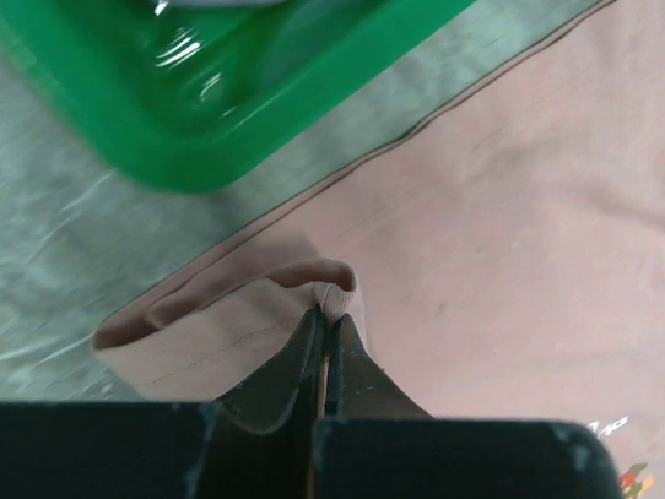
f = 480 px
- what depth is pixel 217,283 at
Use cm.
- Roughly 17.5cm from the viewpoint.
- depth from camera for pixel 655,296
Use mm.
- The depth is 302mm.
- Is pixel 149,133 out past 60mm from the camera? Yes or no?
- yes
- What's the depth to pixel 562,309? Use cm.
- Around 26.7cm.
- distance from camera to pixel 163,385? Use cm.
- I'd say 17.6cm.
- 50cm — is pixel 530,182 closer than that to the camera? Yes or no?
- yes
